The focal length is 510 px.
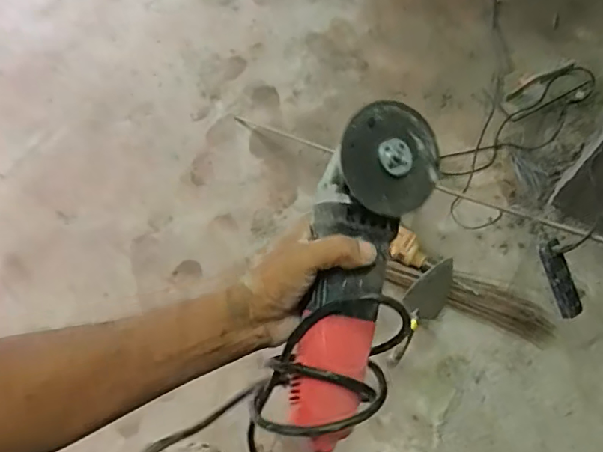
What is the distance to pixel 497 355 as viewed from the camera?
1409 millimetres

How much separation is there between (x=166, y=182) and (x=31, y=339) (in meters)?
1.379

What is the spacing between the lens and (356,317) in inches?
17.06

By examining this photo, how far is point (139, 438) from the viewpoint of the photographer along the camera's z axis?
1340 mm

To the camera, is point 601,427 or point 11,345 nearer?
point 11,345

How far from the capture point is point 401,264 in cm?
149.4

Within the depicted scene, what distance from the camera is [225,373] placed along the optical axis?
1.390 m

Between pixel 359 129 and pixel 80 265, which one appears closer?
pixel 359 129

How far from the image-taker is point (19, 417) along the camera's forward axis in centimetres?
35.4

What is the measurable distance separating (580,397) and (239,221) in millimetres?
1105

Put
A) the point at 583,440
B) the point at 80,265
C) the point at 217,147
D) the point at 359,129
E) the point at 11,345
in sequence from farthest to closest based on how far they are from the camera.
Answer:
the point at 217,147, the point at 80,265, the point at 583,440, the point at 359,129, the point at 11,345

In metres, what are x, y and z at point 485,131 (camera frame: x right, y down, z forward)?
(0.636, -0.328, 1.746)

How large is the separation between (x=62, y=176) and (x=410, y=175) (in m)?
1.573

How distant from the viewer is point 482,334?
1434 millimetres

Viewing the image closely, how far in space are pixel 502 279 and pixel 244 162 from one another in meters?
0.906

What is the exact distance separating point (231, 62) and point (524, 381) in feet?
4.827

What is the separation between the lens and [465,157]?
1.712 metres

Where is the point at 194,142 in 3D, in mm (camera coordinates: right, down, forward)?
(-368, -288, 1769)

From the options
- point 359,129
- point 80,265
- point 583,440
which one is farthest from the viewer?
point 80,265

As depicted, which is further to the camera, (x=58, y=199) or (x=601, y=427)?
(x=58, y=199)

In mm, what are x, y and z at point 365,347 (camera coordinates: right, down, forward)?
(56, 105, 438)

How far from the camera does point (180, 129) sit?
1.786 meters

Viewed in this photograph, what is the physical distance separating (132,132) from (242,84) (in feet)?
1.418
